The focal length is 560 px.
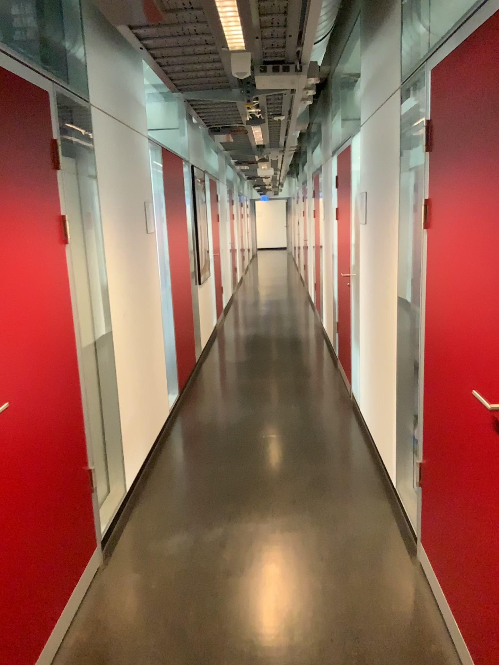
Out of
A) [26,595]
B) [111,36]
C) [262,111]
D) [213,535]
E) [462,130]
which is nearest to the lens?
[462,130]

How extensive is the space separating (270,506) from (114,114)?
2.37 meters

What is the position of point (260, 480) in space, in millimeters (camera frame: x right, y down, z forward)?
(70, 948, 3393)

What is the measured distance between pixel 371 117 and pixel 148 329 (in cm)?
196

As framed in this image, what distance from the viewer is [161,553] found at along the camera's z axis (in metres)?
2.68

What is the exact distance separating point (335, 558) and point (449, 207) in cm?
167

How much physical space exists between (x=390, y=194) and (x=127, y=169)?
5.20 feet

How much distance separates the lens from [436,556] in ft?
7.07

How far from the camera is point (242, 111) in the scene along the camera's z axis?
4.31 metres

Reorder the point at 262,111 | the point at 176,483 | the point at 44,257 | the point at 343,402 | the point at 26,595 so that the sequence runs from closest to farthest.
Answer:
1. the point at 26,595
2. the point at 44,257
3. the point at 176,483
4. the point at 262,111
5. the point at 343,402

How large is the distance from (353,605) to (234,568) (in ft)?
1.85

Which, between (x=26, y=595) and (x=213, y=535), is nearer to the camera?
(x=26, y=595)

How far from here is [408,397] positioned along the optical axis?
2.63 m

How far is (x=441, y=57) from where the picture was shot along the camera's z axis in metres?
1.89

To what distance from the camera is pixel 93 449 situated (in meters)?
2.71

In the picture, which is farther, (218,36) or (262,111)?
(262,111)

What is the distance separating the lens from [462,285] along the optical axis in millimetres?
1836

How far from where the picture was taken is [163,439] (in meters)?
4.09

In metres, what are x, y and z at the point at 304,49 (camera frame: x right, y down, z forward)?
(0.26, -1.29, 2.61)

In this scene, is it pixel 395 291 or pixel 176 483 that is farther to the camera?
pixel 176 483

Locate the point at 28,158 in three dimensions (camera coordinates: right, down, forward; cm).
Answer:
(-78, -60, 199)

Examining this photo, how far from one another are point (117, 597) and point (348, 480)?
152 cm

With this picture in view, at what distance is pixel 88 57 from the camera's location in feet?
8.88
